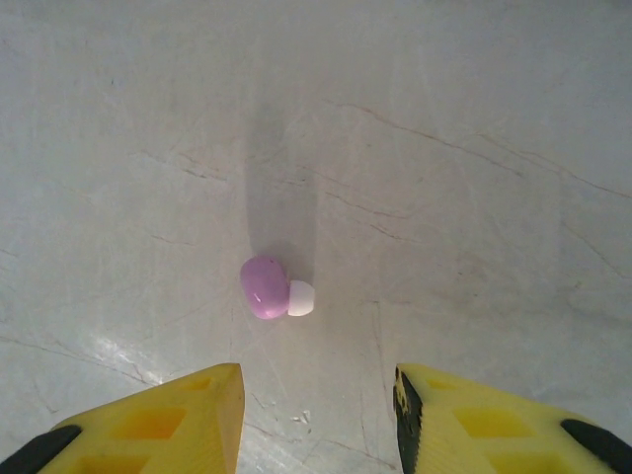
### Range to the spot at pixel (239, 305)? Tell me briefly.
Close to 14.1cm.

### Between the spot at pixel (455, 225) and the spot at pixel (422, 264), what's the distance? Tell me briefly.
Best guess: 1.7cm.

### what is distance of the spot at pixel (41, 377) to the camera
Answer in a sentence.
I'd estimate 15.0cm.

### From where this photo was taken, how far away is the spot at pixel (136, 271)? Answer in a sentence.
It's about 14.6cm away.

